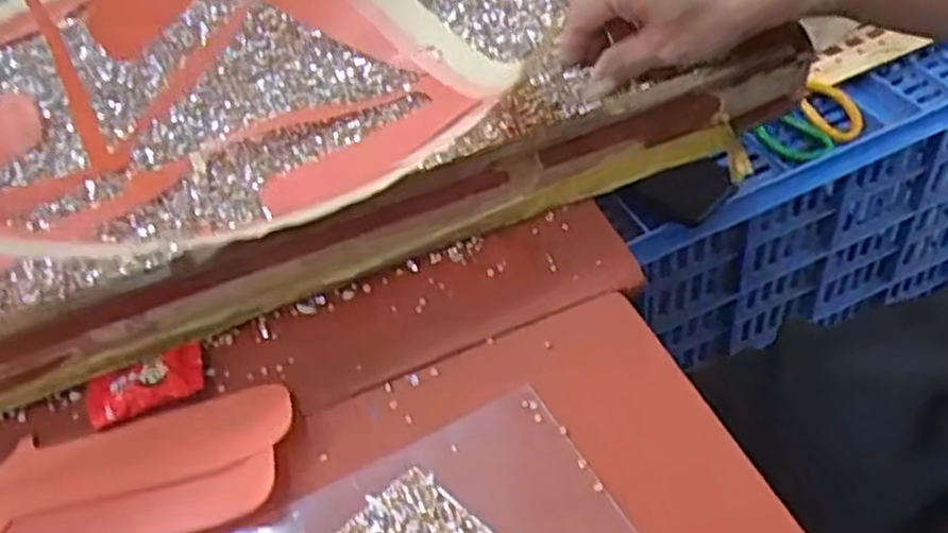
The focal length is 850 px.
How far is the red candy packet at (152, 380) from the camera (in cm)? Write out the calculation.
Opposite edges: (85, 409), (204, 363)
True span ≈ 5.4 cm
Apparent span = √((204 − 85)² + (409 − 363)²) = 128 px
Depth = focal length × true span / apparent span = 850 × 5.4 / 128 = 35.9 cm
